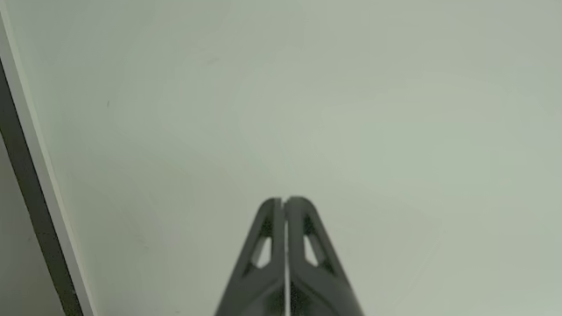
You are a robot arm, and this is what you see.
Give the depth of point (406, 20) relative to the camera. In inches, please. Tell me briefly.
Along the camera's viewing axis, point (406, 20) is 24.6 inches out.
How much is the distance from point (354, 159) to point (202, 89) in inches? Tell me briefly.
From point (354, 159) to point (202, 89) it is 10.9 inches.
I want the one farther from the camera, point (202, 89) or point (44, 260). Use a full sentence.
Measured from the camera, the farther of point (202, 89) and point (44, 260) is point (44, 260).
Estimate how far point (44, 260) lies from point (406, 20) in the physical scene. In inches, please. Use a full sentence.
The segment joining point (406, 20) and point (44, 260) has a length of 31.7 inches.
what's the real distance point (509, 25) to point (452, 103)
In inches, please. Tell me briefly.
The distance separating point (509, 25) and point (452, 103) is roughly 5.3 inches.
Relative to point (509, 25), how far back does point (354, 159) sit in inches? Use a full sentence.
The depth of point (354, 159) minus the depth of point (509, 25) comes out to 4.1 inches.
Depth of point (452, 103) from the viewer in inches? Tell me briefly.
The range from the camera to point (452, 103) is 26.8 inches.
